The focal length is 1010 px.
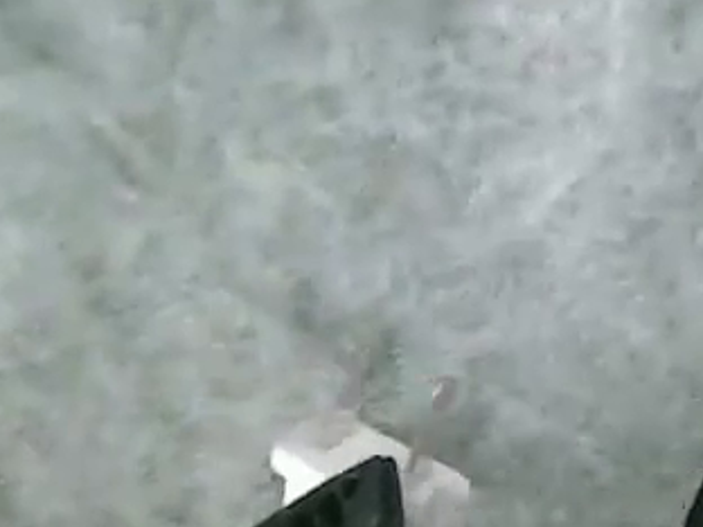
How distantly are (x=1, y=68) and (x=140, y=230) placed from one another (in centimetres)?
2.4

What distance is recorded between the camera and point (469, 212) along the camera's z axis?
13.4 cm

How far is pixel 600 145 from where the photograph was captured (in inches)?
5.25

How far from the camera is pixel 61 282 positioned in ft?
0.433

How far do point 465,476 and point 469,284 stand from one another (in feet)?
0.096

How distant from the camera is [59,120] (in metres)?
0.126

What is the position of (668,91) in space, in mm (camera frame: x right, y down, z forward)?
(42, -23, 132)

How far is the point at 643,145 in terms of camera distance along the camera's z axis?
134 mm

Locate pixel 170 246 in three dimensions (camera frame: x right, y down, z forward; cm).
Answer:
(-2.2, -0.2, 13.2)

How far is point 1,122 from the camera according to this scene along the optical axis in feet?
0.413

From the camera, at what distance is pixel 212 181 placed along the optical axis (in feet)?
0.427

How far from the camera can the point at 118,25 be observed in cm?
12.4

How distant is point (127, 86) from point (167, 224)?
0.017 m

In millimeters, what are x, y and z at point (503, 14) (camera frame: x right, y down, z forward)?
(19, -31, 127)

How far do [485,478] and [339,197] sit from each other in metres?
0.047

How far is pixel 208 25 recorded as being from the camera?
0.125 metres

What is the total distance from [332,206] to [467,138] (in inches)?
0.77
